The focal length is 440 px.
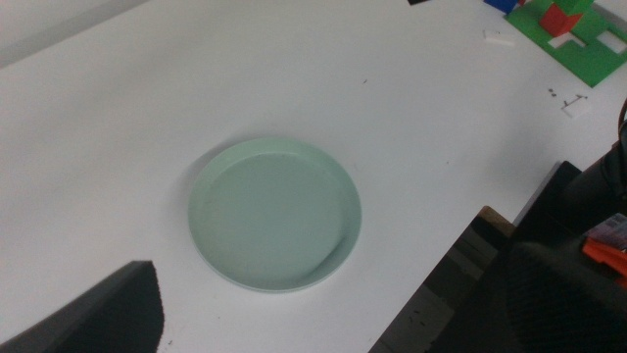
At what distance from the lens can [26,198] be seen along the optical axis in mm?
462

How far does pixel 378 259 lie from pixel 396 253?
2.3 cm

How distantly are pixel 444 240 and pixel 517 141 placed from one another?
20.9cm

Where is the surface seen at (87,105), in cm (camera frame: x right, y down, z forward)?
(-27.1, -8.6, 53.7)

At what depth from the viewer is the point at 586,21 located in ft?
2.618

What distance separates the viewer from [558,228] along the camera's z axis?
548 mm

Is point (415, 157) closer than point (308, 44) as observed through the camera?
Yes

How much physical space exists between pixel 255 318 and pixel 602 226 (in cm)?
40.0

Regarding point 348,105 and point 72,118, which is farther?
point 348,105

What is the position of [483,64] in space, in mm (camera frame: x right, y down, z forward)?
(267, -176, 698)

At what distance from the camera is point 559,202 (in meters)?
0.556

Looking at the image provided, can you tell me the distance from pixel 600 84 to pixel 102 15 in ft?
2.625

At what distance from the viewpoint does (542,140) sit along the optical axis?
636 mm

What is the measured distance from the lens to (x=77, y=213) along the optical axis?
1.530 feet

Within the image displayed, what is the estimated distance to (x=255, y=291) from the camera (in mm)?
445

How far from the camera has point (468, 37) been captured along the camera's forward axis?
2.378 ft

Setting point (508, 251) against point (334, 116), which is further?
point (334, 116)

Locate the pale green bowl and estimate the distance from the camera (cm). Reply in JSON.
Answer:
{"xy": [274, 213], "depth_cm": 50.2}
